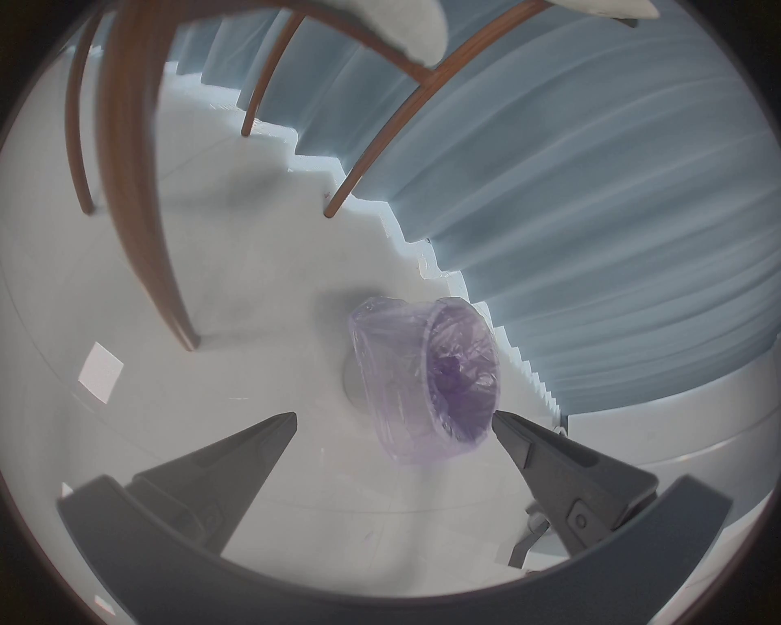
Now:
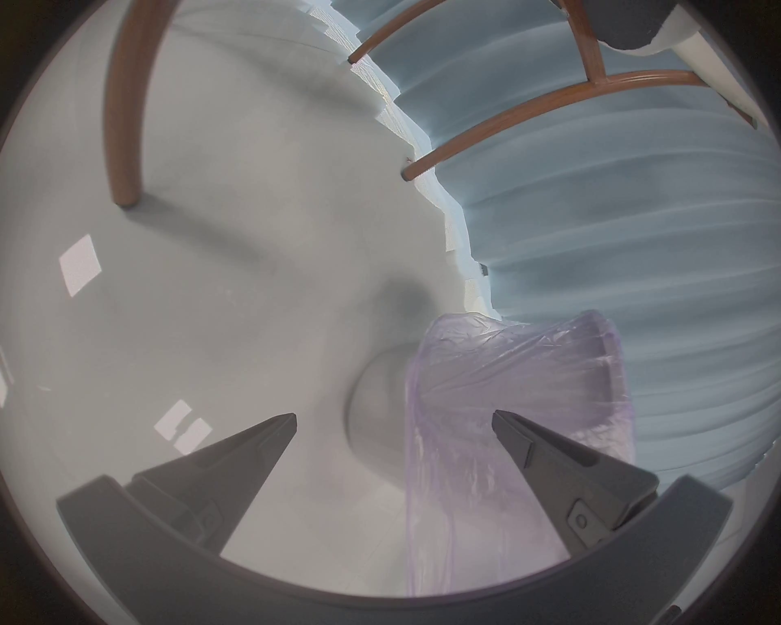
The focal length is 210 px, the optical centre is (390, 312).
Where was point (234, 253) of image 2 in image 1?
[256, 336]
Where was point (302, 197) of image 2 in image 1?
[271, 285]
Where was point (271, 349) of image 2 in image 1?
[294, 370]
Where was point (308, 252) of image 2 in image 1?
[289, 314]
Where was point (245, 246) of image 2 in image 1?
[259, 330]
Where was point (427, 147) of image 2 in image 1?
[340, 172]
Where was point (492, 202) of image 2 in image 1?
[408, 189]
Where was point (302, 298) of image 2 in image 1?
[297, 340]
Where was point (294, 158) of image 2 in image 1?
[253, 263]
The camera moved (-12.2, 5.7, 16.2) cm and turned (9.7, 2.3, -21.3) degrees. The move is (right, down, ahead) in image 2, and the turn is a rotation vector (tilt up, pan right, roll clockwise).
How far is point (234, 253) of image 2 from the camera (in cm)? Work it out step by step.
In image 1: (256, 336)
Lens distortion: too large to triangulate
Depth by eye: about 15.6 cm
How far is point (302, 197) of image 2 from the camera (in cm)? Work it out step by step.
In image 1: (271, 285)
Lens distortion: too large to triangulate
Depth by eye: about 21.0 cm
